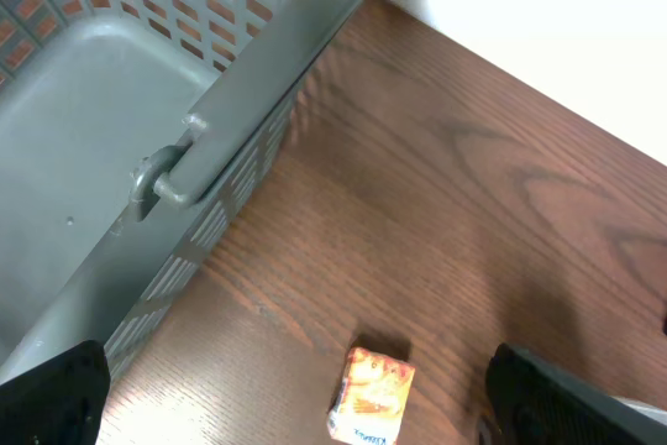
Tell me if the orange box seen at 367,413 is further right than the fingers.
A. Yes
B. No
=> A
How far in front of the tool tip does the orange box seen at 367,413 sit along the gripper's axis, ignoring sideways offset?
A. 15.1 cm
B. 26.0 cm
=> A
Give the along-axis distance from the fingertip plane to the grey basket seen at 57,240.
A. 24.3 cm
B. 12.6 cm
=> A
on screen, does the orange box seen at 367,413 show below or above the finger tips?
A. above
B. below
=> B
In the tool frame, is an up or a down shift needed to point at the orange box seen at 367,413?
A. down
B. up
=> A
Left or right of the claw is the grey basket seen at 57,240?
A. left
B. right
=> A
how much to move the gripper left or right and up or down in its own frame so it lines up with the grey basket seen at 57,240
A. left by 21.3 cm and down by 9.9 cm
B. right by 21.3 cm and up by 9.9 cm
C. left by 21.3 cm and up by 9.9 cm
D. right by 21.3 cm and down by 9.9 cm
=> A
